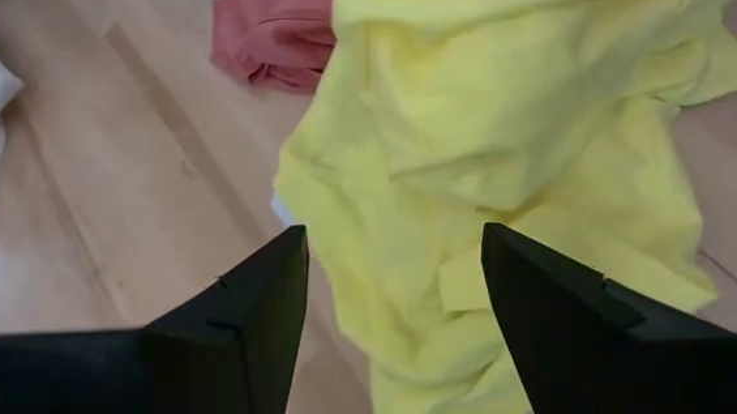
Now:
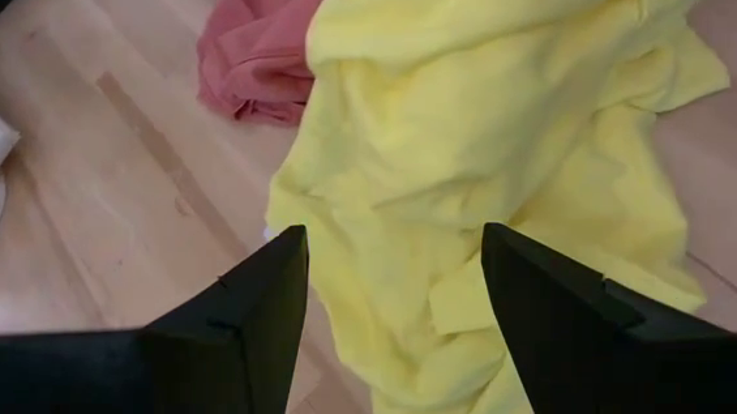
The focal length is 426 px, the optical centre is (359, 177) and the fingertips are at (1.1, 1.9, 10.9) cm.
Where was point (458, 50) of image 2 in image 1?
[493, 21]
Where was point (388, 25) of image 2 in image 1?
out of view
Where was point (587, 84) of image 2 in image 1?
[618, 69]
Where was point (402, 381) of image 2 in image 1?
[403, 355]
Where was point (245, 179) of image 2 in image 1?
[254, 144]
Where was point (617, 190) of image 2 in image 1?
[636, 180]
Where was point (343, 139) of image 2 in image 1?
[360, 108]
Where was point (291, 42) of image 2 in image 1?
[315, 5]
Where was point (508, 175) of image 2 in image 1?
[530, 156]
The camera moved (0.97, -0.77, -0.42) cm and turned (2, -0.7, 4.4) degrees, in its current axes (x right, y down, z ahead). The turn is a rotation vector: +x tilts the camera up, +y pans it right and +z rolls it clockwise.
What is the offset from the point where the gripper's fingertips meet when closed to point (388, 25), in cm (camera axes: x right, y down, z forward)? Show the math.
Match in image 1: out of view, so can't triangulate
Depth ≈ 17.2 cm
Right of the camera = (x - centre x) × depth / focal length = (388 - 359) × 17.2 / 426 = 1.2 cm
Down from the camera = (y - centre y) × depth / focal length = (25 - 177) × 17.2 / 426 = -6.1 cm
From the fingertips = (right, down, depth) - fingertips = (1.2, -6.1, 17.2) - (1.1, 1.9, 10.9) = (0.1, -8.0, 6.3) cm
Would closing now pinch that exact spot? no
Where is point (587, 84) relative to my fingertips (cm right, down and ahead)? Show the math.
Match in image 1: (618, 69)
Lens distortion: small
Without the rotation = (618, 69) rotated by (-2, 0.7, -4.4) degrees = (614, 64)
Disparity in x = 614 - 587 = 27 px
Pixels from centre = 614 - 359 = 255 px
Depth = (focal length × move right - pixels from centre × move ahead) / disparity = (426 × 0.97 - 255 × (-0.42)) / 27 = (413.22 - (-107.1)) / 27 = 520.32 / 27 = 19.3 cm
Right of the camera = (x - centre x) × depth / focal length = (587 - 359) × 19.3 / 426 = 10.3 cm
Down from the camera = (y - centre y) × depth / focal length = (84 - 177) × 19.3 / 426 = -4.2 cm
From the fingertips = (right, down, depth) - fingertips = (10.3, -4.2, 19.3) - (1.1, 1.9, 10.9) = (9.2, -6.1, 8.4) cm
Would closing now pinch that exact spot? no
